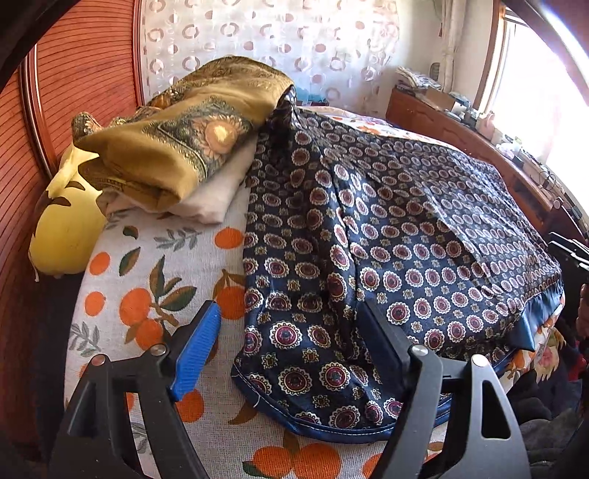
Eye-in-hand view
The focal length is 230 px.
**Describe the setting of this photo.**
It is an indoor room with a bed or similar padded surface, next to a bright window.

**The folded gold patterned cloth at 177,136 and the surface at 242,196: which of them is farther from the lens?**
The surface at 242,196.

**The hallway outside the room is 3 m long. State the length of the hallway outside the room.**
3 m

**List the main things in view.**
Patterned cloths, a yellow plush-like object, black grippers, a wooden ledge, a curtain and a window

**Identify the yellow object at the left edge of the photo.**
It looks like a yellow plush toy or cushion with brown markings.

